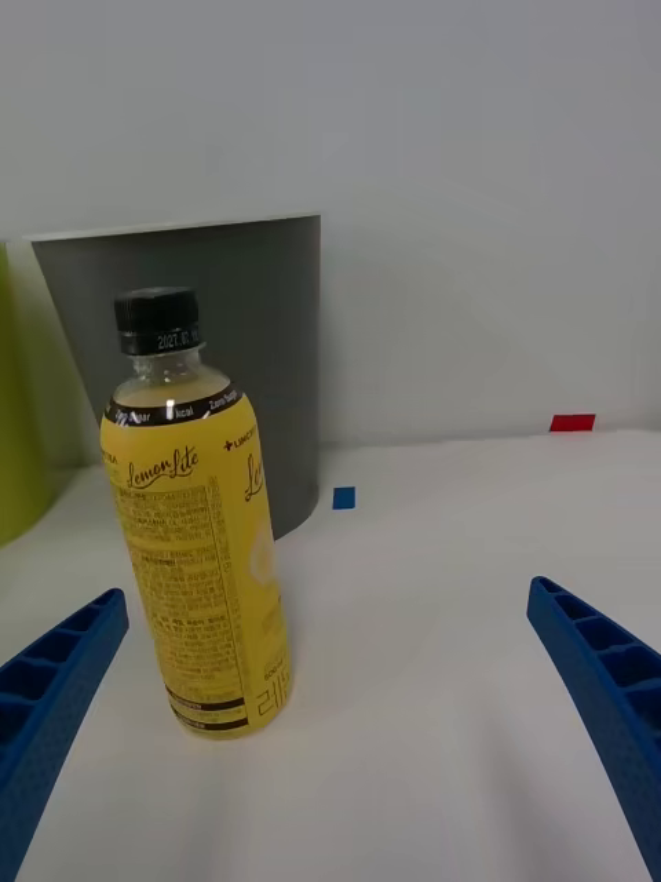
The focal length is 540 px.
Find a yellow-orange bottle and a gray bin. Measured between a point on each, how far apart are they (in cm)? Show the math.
Yellow-orange bottle: at (182, 460), depth ~ 19.8 cm
Gray bin: at (258, 301), depth ~ 33.6 cm
Gap across the image ~ 9.5 cm
Depth gap = 33.6 - 19.8 = 13.8 cm
Total distance = sqrt(gap across the image**2 + depth gap**2) = sqrt(9.5**2 + 13.8**2) = 16.8 cm
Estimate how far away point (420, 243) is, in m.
0.49
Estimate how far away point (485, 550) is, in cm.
38.5
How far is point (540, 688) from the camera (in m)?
0.28
